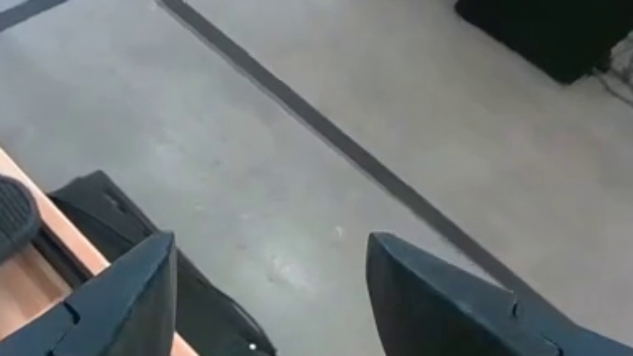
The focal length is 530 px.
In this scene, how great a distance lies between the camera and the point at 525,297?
177.6cm

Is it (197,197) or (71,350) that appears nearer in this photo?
(71,350)

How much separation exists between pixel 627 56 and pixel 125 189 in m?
2.35

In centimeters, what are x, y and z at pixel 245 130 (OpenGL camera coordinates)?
(-24.0, 15.7, -173.8)

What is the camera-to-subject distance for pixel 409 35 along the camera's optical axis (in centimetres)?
230.1

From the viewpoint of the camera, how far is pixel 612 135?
238.0 cm

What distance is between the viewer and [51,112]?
1.51m

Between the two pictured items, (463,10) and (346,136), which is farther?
(463,10)

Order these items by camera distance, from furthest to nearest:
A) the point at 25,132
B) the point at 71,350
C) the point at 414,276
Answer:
the point at 25,132 > the point at 414,276 > the point at 71,350

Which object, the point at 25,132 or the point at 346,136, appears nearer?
the point at 25,132

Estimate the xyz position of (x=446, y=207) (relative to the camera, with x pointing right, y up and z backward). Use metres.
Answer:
(0.423, -0.096, -1.864)

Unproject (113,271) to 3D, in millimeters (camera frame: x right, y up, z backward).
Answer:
(-33, -15, -82)

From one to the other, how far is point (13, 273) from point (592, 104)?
2493 mm

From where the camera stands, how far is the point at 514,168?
2.08m

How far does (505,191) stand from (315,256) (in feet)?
2.64

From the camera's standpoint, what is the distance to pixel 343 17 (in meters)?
2.23

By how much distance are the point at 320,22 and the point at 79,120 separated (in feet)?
3.50

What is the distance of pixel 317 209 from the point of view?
1675mm

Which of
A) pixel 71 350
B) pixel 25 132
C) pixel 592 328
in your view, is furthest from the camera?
pixel 592 328

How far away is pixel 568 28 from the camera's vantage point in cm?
228.9

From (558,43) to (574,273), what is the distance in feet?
3.23

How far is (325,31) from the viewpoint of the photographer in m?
2.14

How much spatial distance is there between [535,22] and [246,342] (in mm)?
1997
